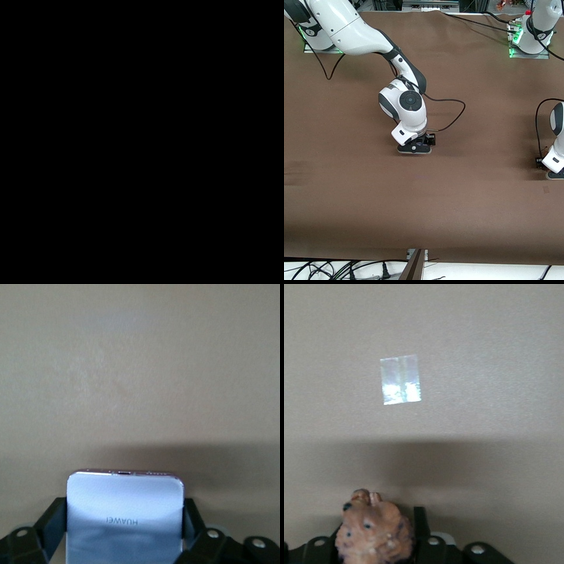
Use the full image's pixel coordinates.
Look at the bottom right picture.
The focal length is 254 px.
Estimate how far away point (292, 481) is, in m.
0.17
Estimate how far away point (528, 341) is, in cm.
15.2
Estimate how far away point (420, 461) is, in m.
0.16
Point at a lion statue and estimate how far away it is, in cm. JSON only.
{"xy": [373, 540], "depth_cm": 9.3}
